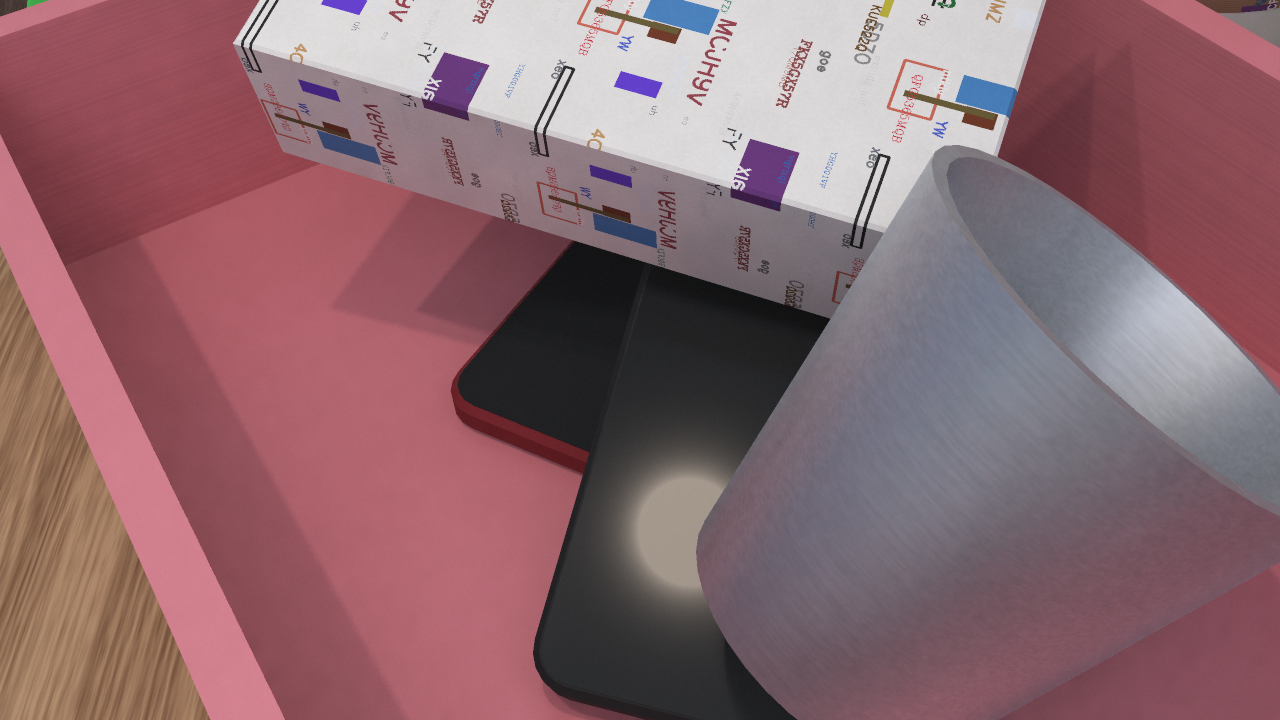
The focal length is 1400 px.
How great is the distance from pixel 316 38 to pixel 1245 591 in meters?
0.228

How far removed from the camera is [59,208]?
38.5 centimetres

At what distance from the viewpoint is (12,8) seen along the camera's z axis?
2.320 m

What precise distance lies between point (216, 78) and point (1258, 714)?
0.303 metres

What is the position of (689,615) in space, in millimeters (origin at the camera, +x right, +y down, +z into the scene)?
(10, 52, 283)

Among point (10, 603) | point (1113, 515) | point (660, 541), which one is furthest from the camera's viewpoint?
point (10, 603)

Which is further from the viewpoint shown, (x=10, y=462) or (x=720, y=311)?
(x=10, y=462)

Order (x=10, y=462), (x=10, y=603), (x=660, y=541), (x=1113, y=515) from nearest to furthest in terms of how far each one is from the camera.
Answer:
1. (x=1113, y=515)
2. (x=660, y=541)
3. (x=10, y=603)
4. (x=10, y=462)

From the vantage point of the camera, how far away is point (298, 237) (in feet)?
1.309

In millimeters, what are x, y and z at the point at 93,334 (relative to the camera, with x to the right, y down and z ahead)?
(-106, -5, 271)

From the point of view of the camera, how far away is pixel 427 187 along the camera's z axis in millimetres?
314

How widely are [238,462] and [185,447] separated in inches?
0.61

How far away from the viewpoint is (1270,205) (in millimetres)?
320

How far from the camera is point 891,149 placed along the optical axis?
271mm

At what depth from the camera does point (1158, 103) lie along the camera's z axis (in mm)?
337

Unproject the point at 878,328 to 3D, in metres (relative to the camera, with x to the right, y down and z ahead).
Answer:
(0.036, -0.005, 0.212)

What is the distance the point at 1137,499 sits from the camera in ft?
0.622

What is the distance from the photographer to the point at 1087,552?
0.646 ft

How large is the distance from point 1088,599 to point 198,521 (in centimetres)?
21.2

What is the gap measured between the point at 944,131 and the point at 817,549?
9.7cm

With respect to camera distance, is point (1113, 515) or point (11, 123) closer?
point (1113, 515)

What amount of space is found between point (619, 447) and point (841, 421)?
91 mm
